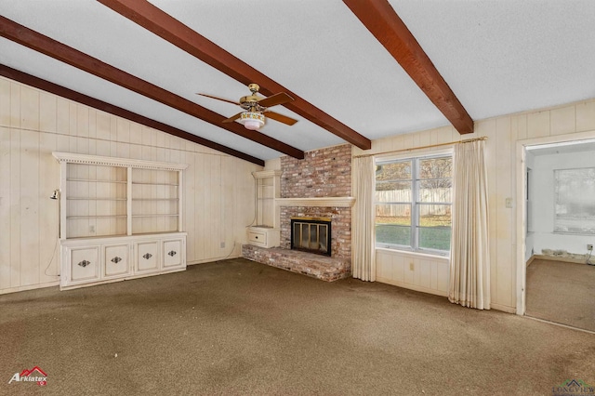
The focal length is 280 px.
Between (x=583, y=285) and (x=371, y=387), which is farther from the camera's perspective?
(x=583, y=285)

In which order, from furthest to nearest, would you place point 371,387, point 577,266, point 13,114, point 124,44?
point 577,266 > point 13,114 > point 124,44 > point 371,387

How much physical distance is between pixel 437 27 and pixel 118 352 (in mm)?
4146

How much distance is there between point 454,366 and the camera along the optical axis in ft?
8.07

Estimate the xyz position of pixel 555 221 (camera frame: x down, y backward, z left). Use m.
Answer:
(0.57, -6.67, -6.16)

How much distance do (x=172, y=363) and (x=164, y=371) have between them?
0.37 feet

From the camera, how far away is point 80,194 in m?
5.17

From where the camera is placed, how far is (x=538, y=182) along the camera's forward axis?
685 centimetres

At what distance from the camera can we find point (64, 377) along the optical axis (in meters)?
2.31

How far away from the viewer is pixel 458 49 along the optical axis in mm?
2613

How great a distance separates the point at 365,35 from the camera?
2580 mm

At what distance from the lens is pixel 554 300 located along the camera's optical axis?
4074mm

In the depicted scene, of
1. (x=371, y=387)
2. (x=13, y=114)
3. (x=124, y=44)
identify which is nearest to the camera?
(x=371, y=387)

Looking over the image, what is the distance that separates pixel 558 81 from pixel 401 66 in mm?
1669

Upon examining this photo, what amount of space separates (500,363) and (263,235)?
5.18 meters

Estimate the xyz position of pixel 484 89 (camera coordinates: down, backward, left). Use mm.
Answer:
(-1244, -3211, -2152)

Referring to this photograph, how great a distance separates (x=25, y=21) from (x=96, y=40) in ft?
2.44

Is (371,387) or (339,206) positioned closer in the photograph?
(371,387)

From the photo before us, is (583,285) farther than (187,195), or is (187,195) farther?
(187,195)

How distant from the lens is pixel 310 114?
4.09 meters

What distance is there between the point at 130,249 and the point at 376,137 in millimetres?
5048

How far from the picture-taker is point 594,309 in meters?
3.73

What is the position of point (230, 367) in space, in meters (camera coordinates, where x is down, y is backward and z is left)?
(1.49, -2.46, 0.59)
